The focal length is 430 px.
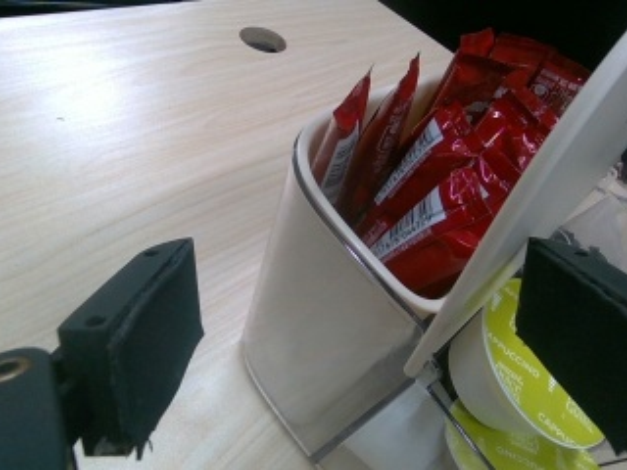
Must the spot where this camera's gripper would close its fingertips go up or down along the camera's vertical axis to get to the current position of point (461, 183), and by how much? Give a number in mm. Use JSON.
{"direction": "up", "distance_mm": 22}

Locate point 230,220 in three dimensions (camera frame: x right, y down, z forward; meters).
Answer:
(-0.055, -0.010, 0.282)

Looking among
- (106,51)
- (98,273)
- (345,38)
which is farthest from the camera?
(345,38)

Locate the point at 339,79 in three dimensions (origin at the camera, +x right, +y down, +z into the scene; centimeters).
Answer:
(2.7, -15.9, 43.5)

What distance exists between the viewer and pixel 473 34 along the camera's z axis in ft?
0.565

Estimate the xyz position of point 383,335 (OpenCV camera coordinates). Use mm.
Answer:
(19, 28, 118)

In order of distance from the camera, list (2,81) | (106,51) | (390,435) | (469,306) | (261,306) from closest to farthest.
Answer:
(469,306) → (390,435) → (261,306) → (2,81) → (106,51)

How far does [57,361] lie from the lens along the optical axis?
6.4cm

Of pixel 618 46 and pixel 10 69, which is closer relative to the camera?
pixel 618 46

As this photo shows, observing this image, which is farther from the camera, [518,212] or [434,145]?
[434,145]

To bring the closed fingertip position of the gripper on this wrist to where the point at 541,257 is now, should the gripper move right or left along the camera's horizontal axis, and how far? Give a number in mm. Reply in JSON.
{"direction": "right", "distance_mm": 33}

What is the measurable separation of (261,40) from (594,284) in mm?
442

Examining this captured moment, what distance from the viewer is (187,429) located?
19.7 cm

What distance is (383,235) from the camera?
0.456 feet

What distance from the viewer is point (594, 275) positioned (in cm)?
6.8

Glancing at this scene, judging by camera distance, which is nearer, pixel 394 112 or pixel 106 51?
pixel 394 112

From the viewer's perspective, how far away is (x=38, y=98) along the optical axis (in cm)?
30.0

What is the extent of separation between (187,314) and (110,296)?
22 mm

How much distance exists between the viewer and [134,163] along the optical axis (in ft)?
0.945

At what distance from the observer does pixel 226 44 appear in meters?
0.416

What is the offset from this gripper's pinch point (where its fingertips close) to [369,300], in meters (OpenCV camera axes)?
(0.005, 0.010, 0.003)

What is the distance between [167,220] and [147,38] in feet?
0.702

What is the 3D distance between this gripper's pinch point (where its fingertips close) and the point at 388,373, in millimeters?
35

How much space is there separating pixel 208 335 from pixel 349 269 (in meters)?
0.137

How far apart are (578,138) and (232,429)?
19.0 cm

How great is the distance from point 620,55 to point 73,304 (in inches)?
9.38

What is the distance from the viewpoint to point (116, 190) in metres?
0.270
